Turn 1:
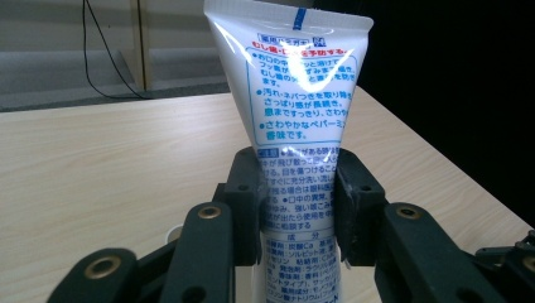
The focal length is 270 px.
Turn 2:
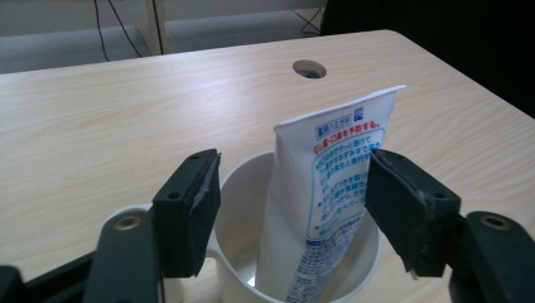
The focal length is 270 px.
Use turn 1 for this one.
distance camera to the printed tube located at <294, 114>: 4 inches.
